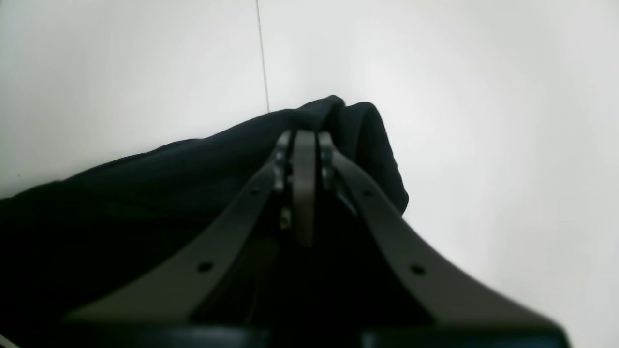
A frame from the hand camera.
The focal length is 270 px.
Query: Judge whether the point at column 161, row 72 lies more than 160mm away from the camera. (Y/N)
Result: Y.
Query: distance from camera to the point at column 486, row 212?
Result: 243mm.
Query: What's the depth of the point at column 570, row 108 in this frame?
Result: 248mm.
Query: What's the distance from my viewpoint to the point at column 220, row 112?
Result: 258mm.
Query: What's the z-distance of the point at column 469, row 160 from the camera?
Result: 247mm.
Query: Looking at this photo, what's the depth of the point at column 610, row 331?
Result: 232mm.
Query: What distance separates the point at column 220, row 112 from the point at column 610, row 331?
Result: 414mm.
